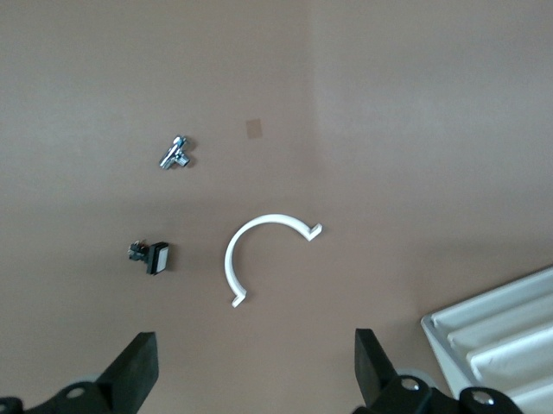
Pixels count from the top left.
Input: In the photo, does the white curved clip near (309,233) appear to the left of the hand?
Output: nope
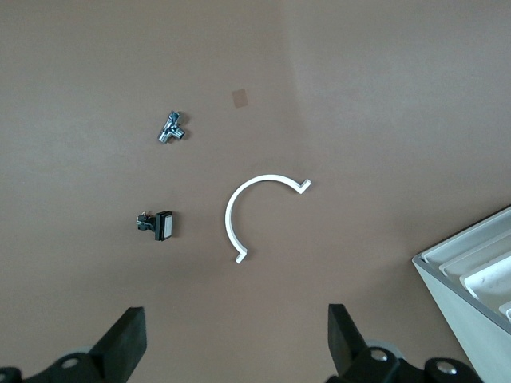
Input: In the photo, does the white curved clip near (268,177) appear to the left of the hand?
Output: nope
